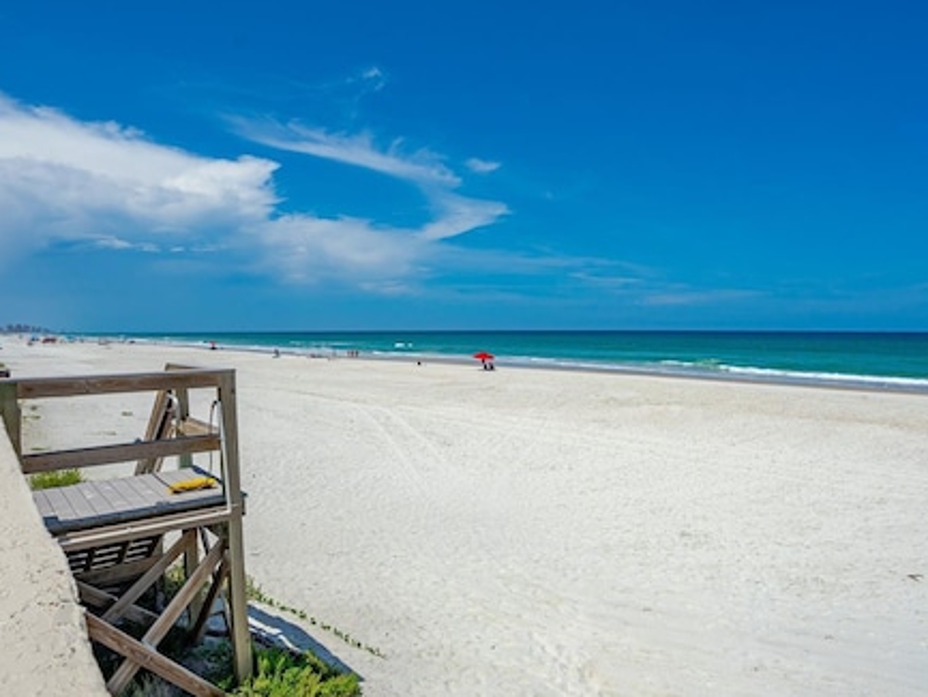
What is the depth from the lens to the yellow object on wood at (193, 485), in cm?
456.6
